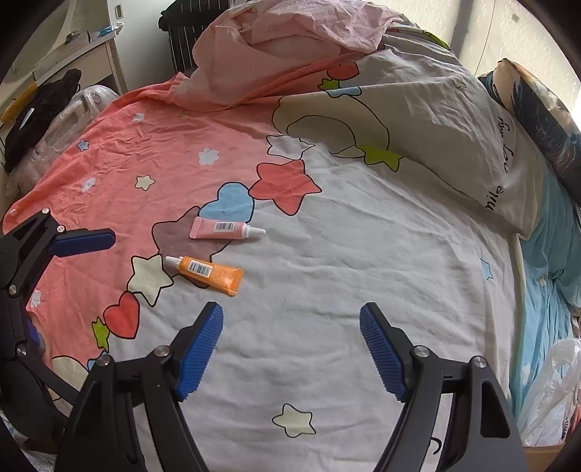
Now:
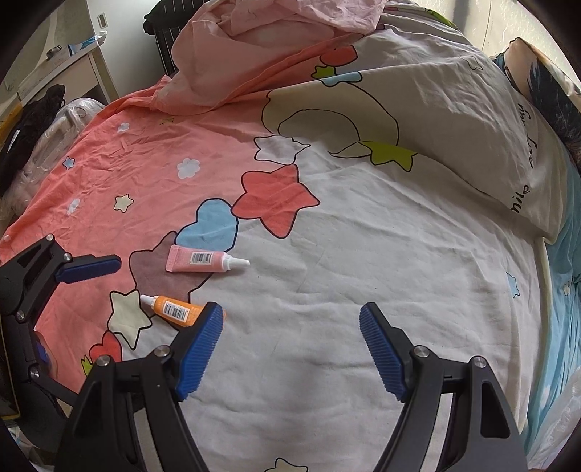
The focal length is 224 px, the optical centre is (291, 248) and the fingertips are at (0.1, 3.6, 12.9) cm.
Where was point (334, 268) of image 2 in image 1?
[333, 239]
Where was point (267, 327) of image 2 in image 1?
[278, 283]
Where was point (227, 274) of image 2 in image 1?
[245, 241]
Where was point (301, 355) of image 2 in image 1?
[306, 306]
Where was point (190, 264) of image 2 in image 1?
[213, 231]
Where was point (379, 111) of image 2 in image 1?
[374, 121]
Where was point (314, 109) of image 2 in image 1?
[318, 115]
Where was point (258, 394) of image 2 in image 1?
[269, 339]
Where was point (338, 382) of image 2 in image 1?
[337, 330]
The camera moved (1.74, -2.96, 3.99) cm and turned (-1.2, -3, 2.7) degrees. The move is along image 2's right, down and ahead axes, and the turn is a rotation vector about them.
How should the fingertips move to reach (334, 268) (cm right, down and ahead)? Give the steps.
In image 1: (333, 239)
Lens distortion: small
With the camera's turn undone = (333, 239) rotated by (1.2, 3, -2.7) degrees = (345, 232)
Disparity in y = 232 - 268 = -36 px
Pixels from centre = 232 - 248 = -16 px
Depth = (focal length * move down - pixels from centre * move ahead) / disparity = (224 * (-2.96) - (-16) * 3.99) / (-36) = (-663.04 - (-63.84)) / (-36) = -599.2 / (-36) = 16.6 cm
Right of the camera = (x - centre x) * depth / focal length = (334 - 291) * 16.6 / 224 = 3.2 cm
Down from the camera = (y - centre y) * depth / focal length = (268 - 248) * 16.6 / 224 = 1.5 cm
Offset = (right, down, depth) - fingertips = (3.2, 1.5, 16.6) - (0.1, 3.6, 12.9) = (3.1, -2.1, 3.7) cm
Between the fingers? no
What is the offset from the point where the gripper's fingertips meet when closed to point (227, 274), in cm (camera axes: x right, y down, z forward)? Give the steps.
In image 1: (245, 241)
Lens distortion: small
With the camera's turn undone = (245, 241) rotated by (1.2, 3, -2.7) degrees = (257, 238)
Disparity in y = 238 - 274 = -36 px
Pixels from centre = 238 - 248 = -10 px
Depth = (focal length * move down - pixels from centre * move ahead) / disparity = (224 * (-2.96) - (-10) * 3.99) / (-36) = (-663.04 - (-39.9)) / (-36) = -623.14 / (-36) = 17.3 cm
Right of the camera ~ -5.1 cm
Down from the camera ~ 2.1 cm
Offset = (right, down, depth) - fingertips = (-5.1, 2.1, 17.3) - (0.1, 3.6, 12.9) = (-5.2, -1.5, 4.4) cm
Between the fingers? no
